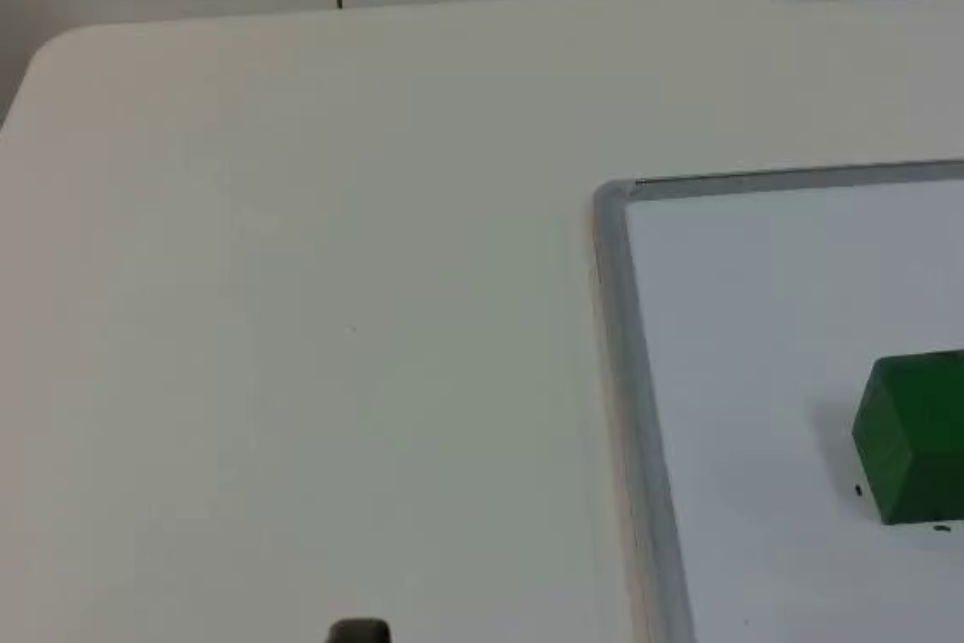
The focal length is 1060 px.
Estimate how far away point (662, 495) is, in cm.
45.5
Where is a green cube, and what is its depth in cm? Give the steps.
Pixel: (911, 436)
Opposite edges: (907, 355), (907, 522)
Size in the image = 522 - 355 = 167 px
Actual size ≈ 6.8 cm
Distance = focal length · actual size / size in the image = 1060 · 6.8 / 167 = 43.2 cm
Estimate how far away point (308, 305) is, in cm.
54.8
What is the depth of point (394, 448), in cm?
48.3
